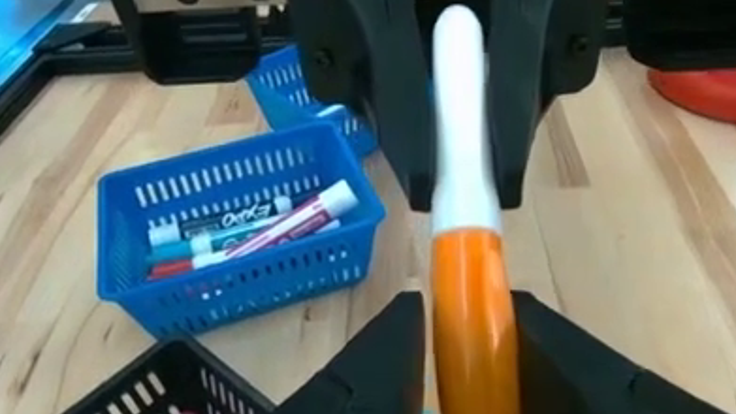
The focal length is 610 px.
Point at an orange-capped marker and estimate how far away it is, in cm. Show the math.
Location: (471, 292)
Opposite edges: (434, 242), (502, 240)
Size in pixels = √((502 − 434)² + (242 − 240)²) = 68 px
Real size ≈ 1.1 cm
Distance from the camera = focal length × real size ÷ size in pixels = 610 × 1.1 ÷ 68 = 9.9 cm
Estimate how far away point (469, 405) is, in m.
0.091
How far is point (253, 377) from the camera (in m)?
0.327
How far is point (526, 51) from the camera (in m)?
0.120
